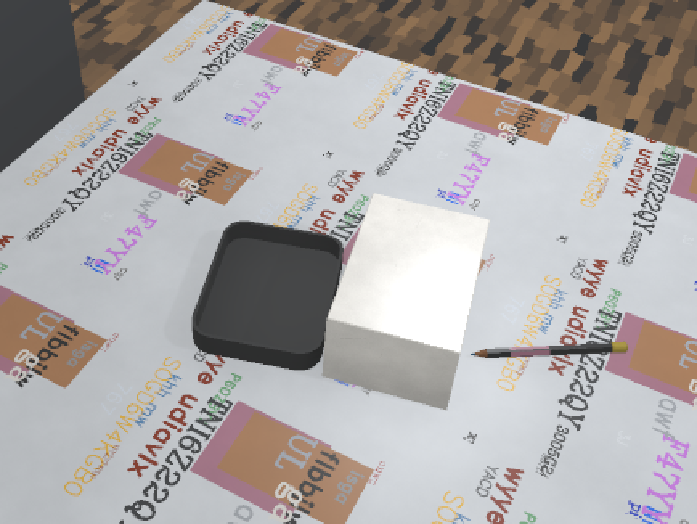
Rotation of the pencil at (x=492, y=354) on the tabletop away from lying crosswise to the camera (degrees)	7°
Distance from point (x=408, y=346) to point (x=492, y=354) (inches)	4 inches
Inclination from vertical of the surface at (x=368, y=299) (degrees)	90°
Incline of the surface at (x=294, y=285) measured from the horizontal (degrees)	0°
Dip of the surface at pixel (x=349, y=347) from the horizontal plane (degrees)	90°
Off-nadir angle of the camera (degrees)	43°
